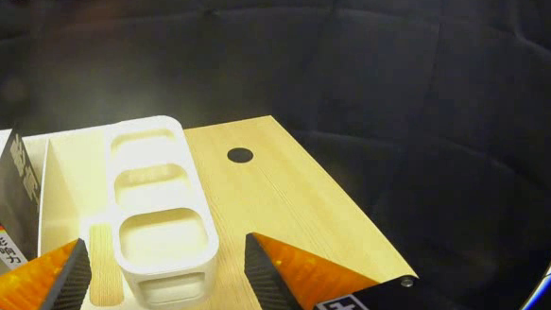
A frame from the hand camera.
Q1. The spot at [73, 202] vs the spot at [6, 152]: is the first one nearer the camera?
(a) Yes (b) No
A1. b

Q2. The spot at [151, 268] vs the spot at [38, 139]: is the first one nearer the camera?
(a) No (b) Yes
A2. b

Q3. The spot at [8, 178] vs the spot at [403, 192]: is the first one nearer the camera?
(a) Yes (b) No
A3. a

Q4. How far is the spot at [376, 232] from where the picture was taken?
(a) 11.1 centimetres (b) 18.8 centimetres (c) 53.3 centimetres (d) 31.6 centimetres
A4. c

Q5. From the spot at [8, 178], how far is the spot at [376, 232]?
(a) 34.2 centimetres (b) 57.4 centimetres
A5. b

